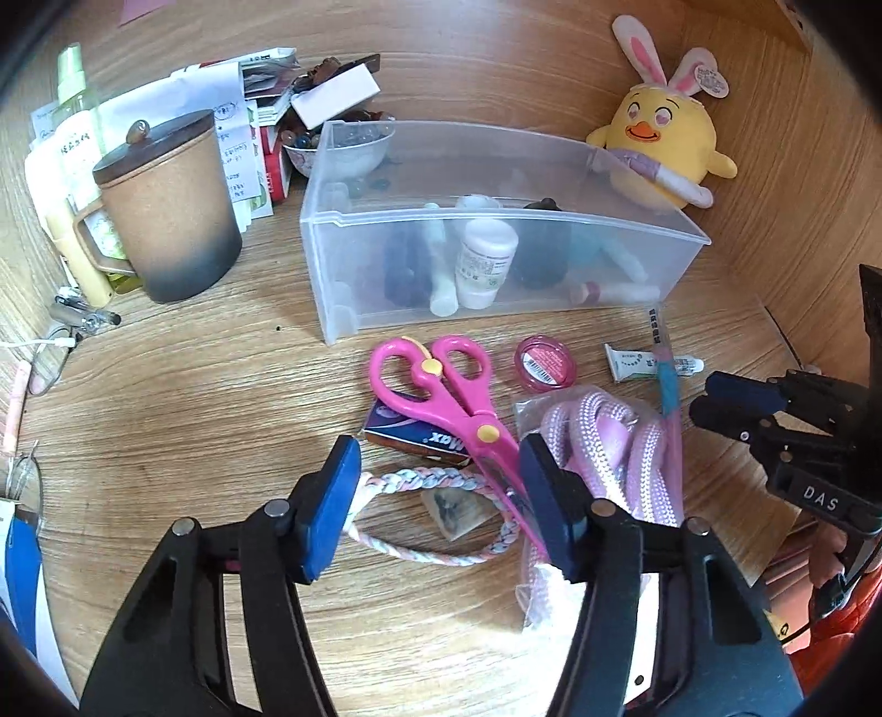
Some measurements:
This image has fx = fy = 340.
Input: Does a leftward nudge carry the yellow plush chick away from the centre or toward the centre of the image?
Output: Toward the centre.
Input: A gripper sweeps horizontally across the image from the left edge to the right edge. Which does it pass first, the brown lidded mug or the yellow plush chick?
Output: The brown lidded mug.
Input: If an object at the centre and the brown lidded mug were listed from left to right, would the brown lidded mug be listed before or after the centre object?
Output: Before.
